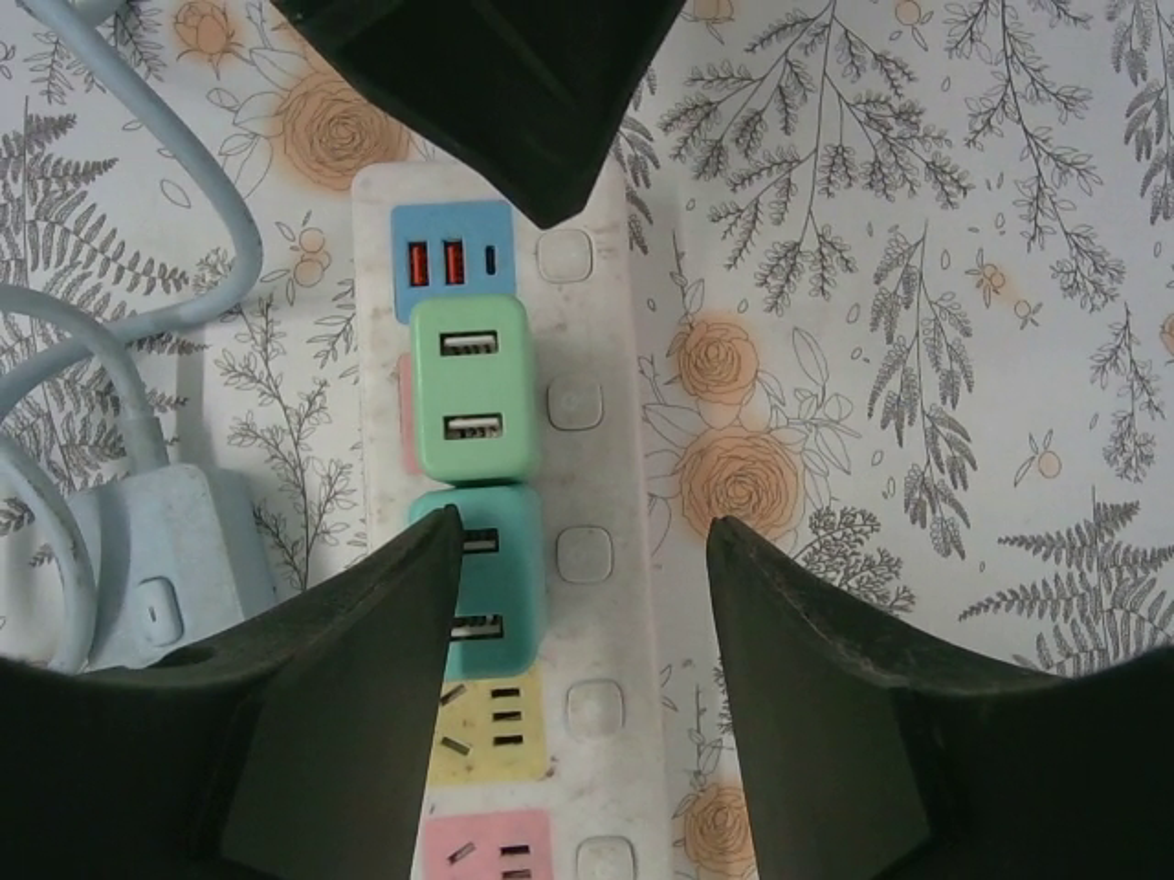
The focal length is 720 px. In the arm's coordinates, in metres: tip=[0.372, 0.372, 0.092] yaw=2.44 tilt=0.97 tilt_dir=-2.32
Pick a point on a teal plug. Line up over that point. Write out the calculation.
Teal plug: pixel (496, 578)
Where the gripper would land: (573, 525)
Offset right in the picture ≈ -0.018 m
Offset up in the picture ≈ -0.011 m
Picture right, in the arm's axes = (cos(yaw), sin(yaw)) = (cos(2.44), sin(2.44)) = (-0.764, 0.645)
Picture up, in the arm's axes = (-sin(yaw), cos(yaw)) = (-0.645, -0.764)
Move = offset right × picture right + offset up × picture up = -0.018 × (-0.764, 0.645) + (-0.011) × (-0.645, -0.764) = (0.021, -0.003) m
New position = tip + move = (0.372, 0.372) + (0.021, -0.003) = (0.393, 0.369) m
Length of the move = √(0.021² + (-0.003)²) = 0.021 m
Lined up before the move (within 0.02 m)? 0.021 ≥ 0.02, so no
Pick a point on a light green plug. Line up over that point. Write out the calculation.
Light green plug: pixel (470, 389)
Where the gripper would land: (573, 525)
Offset right in the picture ≈ -0.024 m
Offset up in the picture ≈ 0.030 m
Picture right, in the arm's axes = (cos(yaw), sin(yaw)) = (cos(2.44), sin(2.44)) = (-0.764, 0.645)
Picture up, in the arm's axes = (-sin(yaw), cos(yaw)) = (-0.645, -0.764)
Move = offset right × picture right + offset up × picture up = -0.024 × (-0.764, 0.645) + 0.030 × (-0.645, -0.764) = (-0.001, -0.038) m
New position = tip + move = (0.372, 0.372) + (-0.001, -0.038) = (0.371, 0.334) m
Length of the move = √((-0.001)² + (-0.038)²) = 0.038 m
Lined up before the move (within 0.02 m)? 0.038 ≥ 0.02, so no
